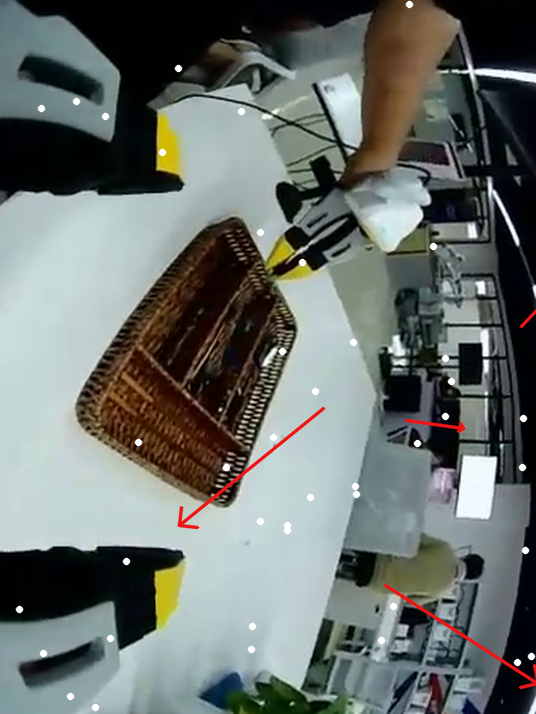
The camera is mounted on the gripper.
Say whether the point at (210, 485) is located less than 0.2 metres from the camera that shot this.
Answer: No
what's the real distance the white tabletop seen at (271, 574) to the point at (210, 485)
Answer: 0.31 metres
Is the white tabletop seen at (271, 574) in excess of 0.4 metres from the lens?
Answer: Yes
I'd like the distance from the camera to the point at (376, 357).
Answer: 4.21 metres
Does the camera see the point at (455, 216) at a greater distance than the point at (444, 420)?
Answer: Yes
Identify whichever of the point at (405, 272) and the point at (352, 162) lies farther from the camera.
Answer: The point at (405, 272)
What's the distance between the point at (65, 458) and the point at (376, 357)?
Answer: 4.29 metres
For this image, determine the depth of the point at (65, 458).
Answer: 0.27 metres
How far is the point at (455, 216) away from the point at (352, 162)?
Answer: 6.66 metres
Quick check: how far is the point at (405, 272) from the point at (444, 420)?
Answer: 2.53 metres
